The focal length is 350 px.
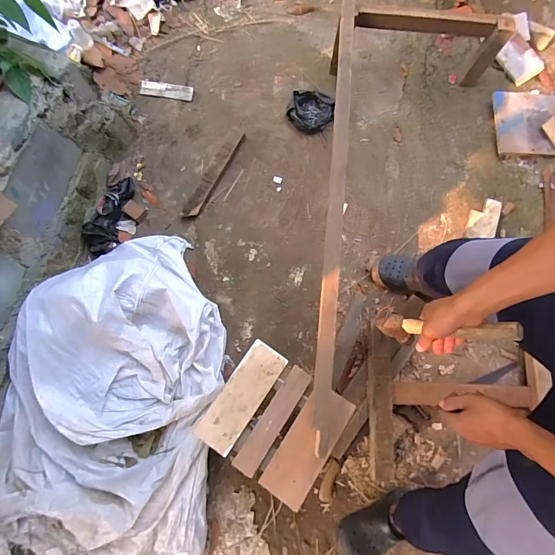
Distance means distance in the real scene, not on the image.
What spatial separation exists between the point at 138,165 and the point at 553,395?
131.3 centimetres

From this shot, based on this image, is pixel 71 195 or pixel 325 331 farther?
pixel 71 195

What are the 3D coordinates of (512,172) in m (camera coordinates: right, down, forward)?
(0.893, -0.399, 1.348)

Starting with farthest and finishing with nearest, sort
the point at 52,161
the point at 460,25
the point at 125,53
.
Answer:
the point at 125,53, the point at 460,25, the point at 52,161

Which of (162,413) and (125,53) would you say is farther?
(125,53)

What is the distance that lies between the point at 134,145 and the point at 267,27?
711 millimetres

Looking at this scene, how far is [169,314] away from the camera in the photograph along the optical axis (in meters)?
1.07

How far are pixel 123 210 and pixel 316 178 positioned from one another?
2.269 ft

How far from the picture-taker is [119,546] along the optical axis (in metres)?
1.01

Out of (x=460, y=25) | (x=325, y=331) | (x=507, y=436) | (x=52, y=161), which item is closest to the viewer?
(x=507, y=436)

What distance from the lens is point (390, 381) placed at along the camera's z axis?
1.06 meters

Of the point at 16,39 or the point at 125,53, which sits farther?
the point at 125,53

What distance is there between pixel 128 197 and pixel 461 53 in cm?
146.3

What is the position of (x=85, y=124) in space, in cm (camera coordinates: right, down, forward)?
(-59.9, -47.8, 108.6)

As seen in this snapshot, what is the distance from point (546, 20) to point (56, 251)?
2203mm

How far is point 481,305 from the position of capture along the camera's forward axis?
0.49 meters

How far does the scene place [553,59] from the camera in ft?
4.90

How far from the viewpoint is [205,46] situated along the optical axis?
1.34 m

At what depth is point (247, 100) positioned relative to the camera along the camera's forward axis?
131.9cm

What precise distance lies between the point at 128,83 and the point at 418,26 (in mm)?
1048

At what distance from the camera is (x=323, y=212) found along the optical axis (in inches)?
50.12

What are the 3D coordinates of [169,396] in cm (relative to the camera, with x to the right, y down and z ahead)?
(-32.9, 36.1, 107.3)

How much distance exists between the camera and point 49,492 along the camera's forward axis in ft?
3.24
